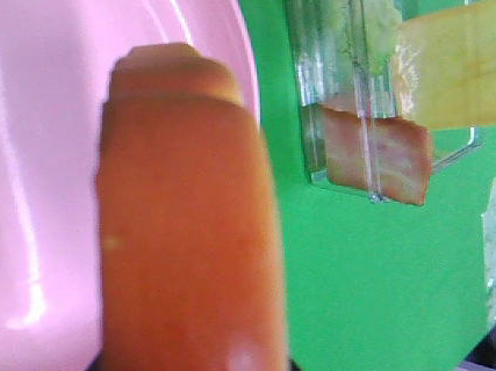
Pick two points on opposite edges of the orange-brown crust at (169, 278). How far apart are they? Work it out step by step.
True size ~ 2.0 cm
Edges: (101, 281), (282, 275)
Apparent size = sqrt((282 - 101)**2 + (281 - 275)**2) = 181 px
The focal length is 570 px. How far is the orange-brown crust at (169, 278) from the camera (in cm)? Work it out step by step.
Depth = focal length * true size / apparent size = 570 * 2.0 / 181 = 6.3 cm
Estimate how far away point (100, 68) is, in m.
0.244
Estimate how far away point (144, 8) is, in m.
0.254
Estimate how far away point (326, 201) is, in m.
0.367
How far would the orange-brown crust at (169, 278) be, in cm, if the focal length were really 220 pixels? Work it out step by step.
Depth = focal length * true size / apparent size = 220 * 2.0 / 181 = 2.4 cm
